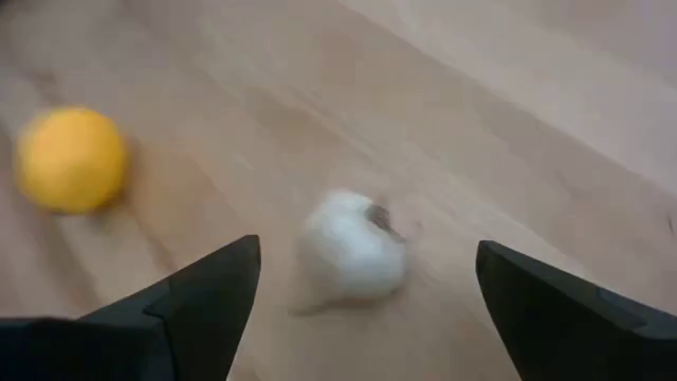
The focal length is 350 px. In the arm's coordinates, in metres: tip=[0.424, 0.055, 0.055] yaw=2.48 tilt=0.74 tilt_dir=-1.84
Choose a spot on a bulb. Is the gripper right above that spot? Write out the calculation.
Bulb: at (351, 255)
Going straight down, the gripper lands at: (398, 263)
Offset right in the image ≈ -0.016 m
Offset up in the image ≈ 0.003 m
Image right, in the arm's axes = (cos(yaw), sin(yaw)) = (cos(2.48), sin(2.48)) = (-0.789, 0.614)
Image up, in the arm's axes = (-sin(yaw), cos(yaw)) = (-0.614, -0.789)
Move = offset right · image right + offset up · image up = -0.016 · (-0.789, 0.614) + 0.003 · (-0.614, -0.789) = (0.011, -0.012) m
Goal = tip + move = (0.424, 0.055) + (0.011, -0.012) = (0.435, 0.043) m
Distance to move = √(0.011² + (-0.012)²) = 0.016 m
Lined up (within 0.02 m)? 0.016 < 0.02, so yes
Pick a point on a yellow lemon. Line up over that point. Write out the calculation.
Yellow lemon: at (70, 159)
Going straight down, the gripper lands at: (398, 263)
Offset right in the image ≈ -0.174 m
Offset up in the image ≈ 0.059 m
Image right, in the arm's axes = (cos(yaw), sin(yaw)) = (cos(2.48), sin(2.48)) = (-0.789, 0.614)
Image up, in the arm's axes = (-sin(yaw), cos(yaw)) = (-0.614, -0.789)
Move = offset right · image right + offset up · image up = -0.174 · (-0.789, 0.614) + 0.059 · (-0.614, -0.789) = (0.101, -0.153) m
Goal = tip + move = (0.424, 0.055) + (0.101, -0.153) = (0.525, -0.098) m
Distance to move = √(0.101² + (-0.153)²) = 0.183 m
Lined up to begin with (within 0.02 m)? 0.183 ≥ 0.02, so no
